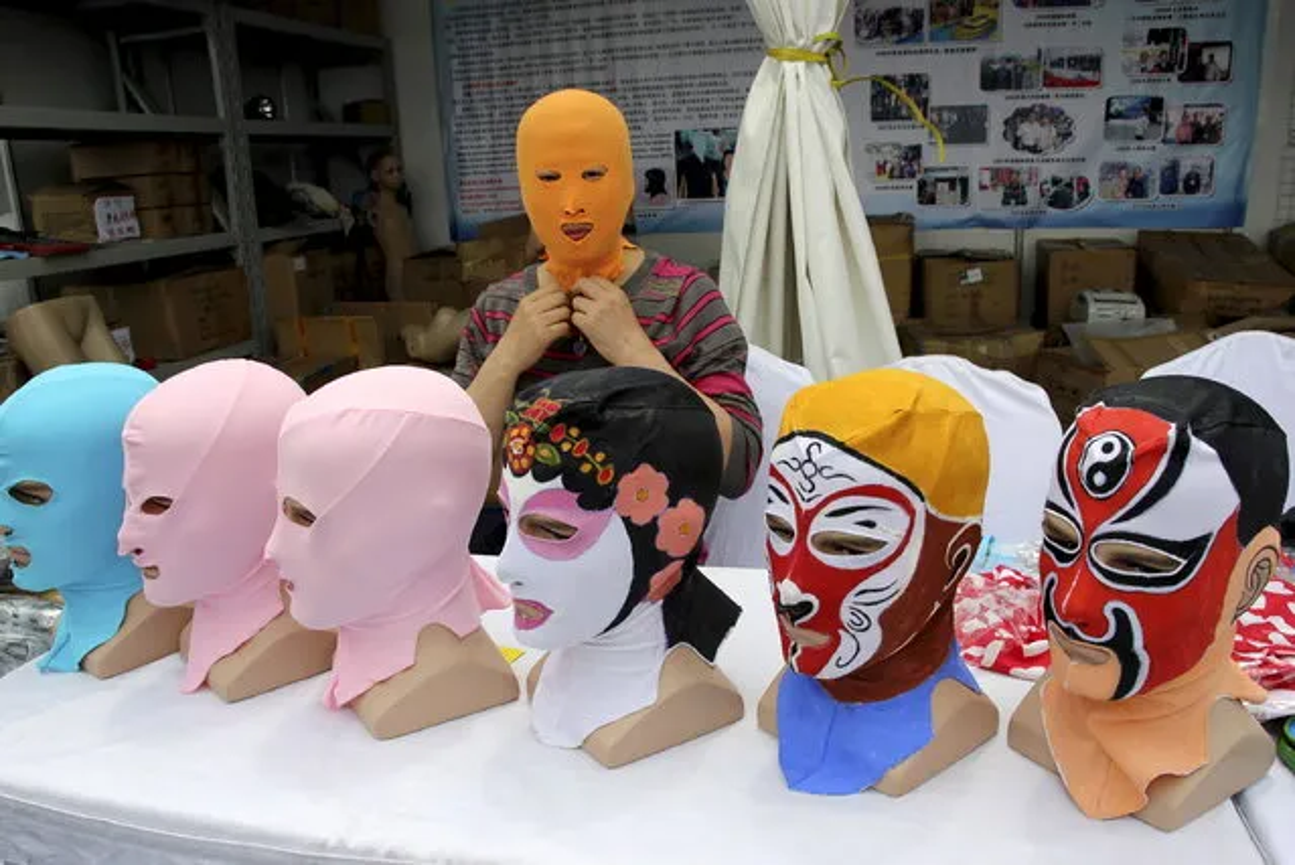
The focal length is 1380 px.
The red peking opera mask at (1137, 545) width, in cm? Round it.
16 centimetres wide.
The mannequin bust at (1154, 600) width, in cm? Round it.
17 centimetres wide.
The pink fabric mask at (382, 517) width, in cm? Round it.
19 centimetres wide.
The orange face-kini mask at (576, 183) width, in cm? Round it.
13 centimetres wide.
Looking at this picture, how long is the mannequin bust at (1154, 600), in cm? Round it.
close to 37 centimetres
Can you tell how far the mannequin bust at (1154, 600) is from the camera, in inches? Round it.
The camera is 46 inches from the mannequin bust at (1154, 600).
